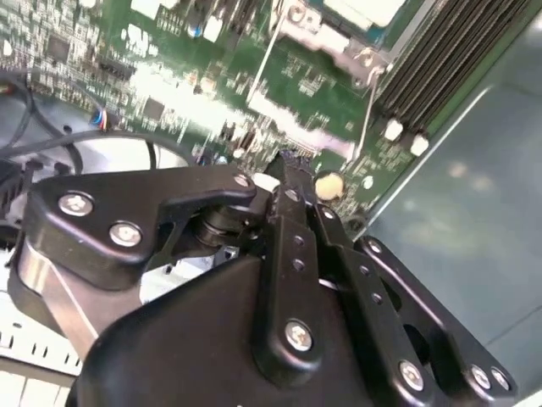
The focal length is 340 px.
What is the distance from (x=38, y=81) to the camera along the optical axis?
7.67 inches

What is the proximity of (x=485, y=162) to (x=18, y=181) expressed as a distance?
24.0 centimetres

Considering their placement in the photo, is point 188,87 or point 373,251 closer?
point 373,251

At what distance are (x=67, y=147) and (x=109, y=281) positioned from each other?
171mm

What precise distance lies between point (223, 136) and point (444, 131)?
0.14m

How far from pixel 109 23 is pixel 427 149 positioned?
0.661ft

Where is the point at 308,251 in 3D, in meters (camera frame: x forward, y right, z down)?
(0.092, 0.011, 0.013)

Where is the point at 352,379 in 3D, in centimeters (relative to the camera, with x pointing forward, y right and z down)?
(6.9, 1.7, 3.7)

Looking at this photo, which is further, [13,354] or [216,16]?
[13,354]

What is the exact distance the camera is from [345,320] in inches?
3.32

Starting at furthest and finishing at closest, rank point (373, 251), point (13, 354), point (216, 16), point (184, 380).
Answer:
point (13, 354), point (216, 16), point (373, 251), point (184, 380)

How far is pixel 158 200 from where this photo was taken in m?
0.08

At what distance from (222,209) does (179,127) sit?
0.12 m

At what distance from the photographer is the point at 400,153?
0.22m

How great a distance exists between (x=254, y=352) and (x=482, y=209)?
5.76 inches

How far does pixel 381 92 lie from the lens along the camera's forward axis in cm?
19.9

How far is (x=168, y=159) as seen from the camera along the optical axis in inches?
9.26

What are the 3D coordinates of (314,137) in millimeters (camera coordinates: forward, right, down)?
(214, 29, -41)

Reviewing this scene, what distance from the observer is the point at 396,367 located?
67 mm

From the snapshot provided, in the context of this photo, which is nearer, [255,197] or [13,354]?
[255,197]

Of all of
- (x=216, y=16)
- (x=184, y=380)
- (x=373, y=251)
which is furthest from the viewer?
(x=216, y=16)

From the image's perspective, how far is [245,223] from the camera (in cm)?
11.2

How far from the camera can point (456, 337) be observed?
0.306 feet
